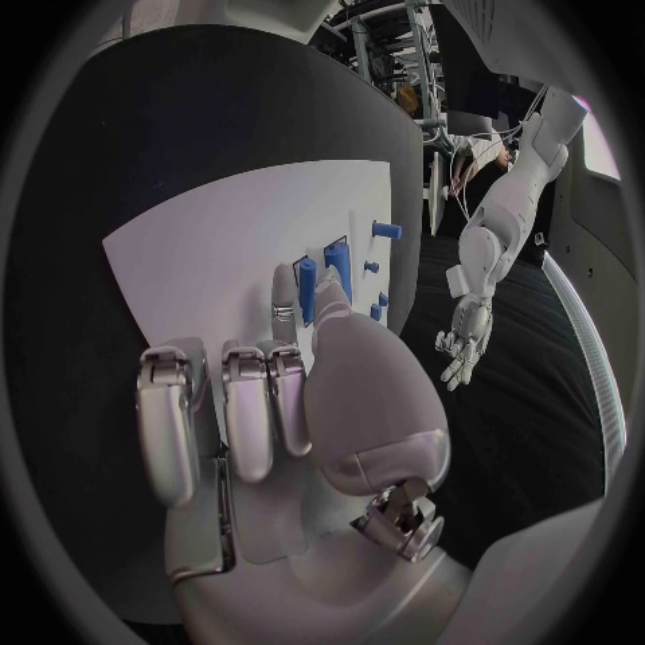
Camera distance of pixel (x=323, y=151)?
15.8 centimetres
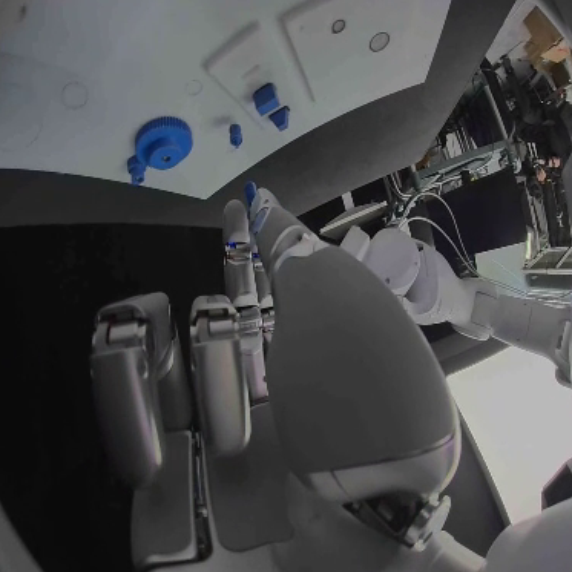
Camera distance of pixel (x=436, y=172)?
85.1 centimetres
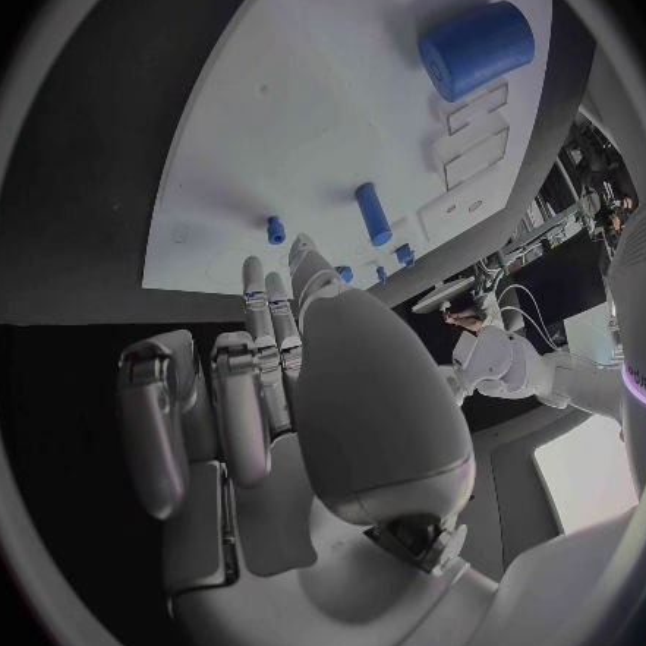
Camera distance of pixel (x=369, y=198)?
13.1 centimetres
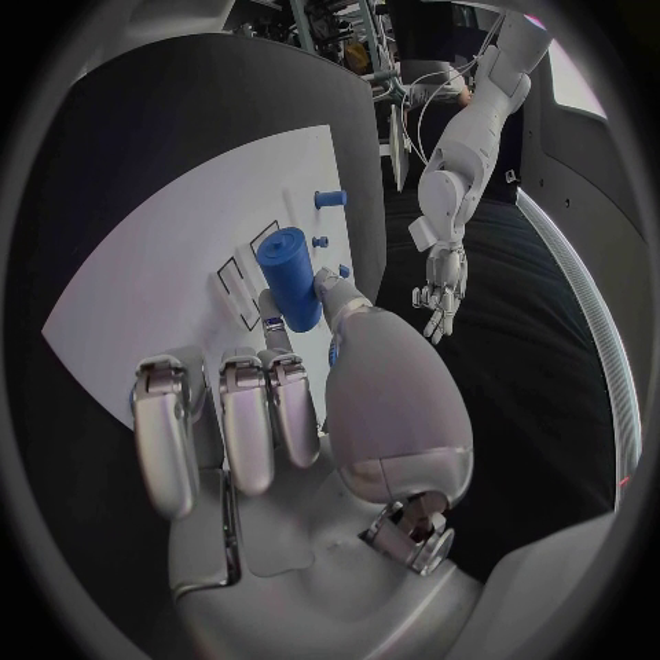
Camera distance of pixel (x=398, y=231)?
165.4 centimetres
